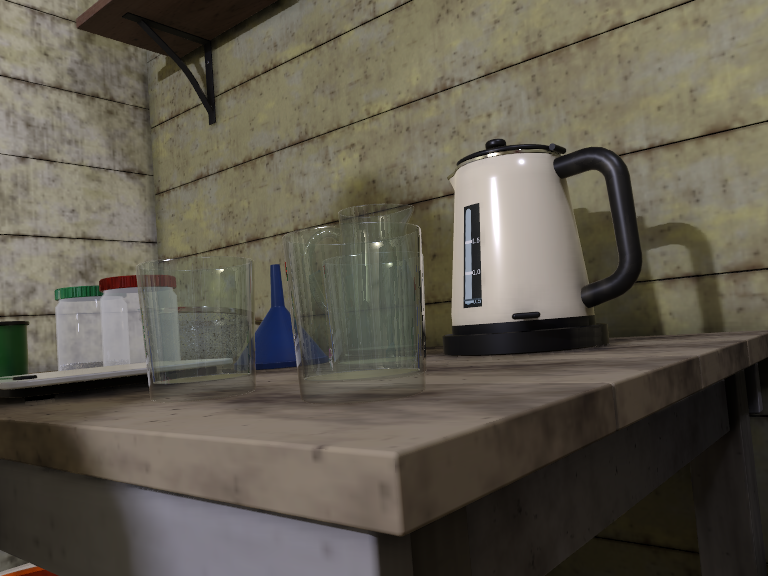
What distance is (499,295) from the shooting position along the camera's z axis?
0.65 metres

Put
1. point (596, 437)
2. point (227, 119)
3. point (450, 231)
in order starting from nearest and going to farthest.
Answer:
point (596, 437)
point (450, 231)
point (227, 119)

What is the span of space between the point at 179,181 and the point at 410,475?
1.44 meters

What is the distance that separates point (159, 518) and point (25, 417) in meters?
0.15

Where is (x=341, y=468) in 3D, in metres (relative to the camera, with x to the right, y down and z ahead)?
(-0.014, 0.058, 0.205)

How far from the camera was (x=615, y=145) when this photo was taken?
2.778ft

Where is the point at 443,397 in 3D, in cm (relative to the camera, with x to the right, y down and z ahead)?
(3.0, 5.5, 32.1)

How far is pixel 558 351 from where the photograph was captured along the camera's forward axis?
0.63 meters

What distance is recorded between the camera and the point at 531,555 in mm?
325

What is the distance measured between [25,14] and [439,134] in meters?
1.01

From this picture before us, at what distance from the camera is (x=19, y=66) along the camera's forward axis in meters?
1.37

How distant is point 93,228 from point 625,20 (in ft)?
3.89

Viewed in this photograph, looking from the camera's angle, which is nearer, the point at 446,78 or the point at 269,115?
the point at 446,78

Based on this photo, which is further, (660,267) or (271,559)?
(660,267)

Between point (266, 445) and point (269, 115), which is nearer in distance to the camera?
point (266, 445)

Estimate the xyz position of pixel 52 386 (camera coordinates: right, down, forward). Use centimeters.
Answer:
(-27.3, 8.1, 52.3)

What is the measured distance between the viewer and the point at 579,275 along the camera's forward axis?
66.5 cm

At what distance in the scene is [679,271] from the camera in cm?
79.5

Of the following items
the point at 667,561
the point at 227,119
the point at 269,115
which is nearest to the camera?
the point at 667,561

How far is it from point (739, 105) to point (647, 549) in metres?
0.56

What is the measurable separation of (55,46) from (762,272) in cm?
147.2

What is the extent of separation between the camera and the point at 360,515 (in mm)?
200

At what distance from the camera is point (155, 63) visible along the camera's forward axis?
1.58 metres
